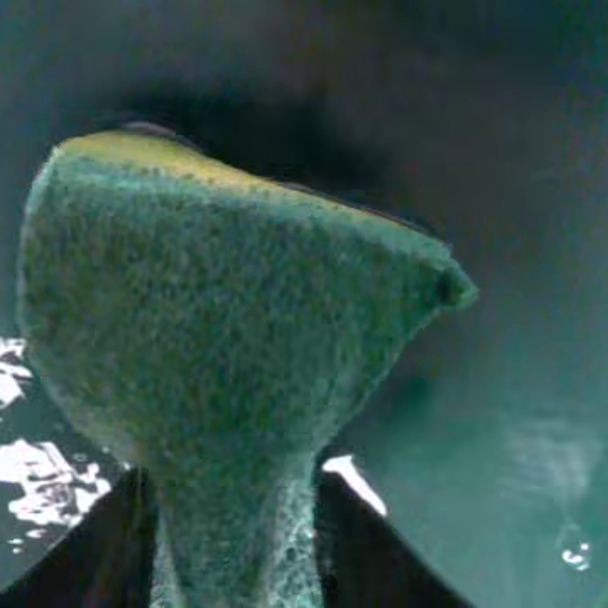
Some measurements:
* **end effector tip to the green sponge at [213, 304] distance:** 0.039 m
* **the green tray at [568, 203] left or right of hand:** right
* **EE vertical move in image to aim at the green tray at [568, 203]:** up
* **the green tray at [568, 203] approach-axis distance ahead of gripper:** 0.026 m
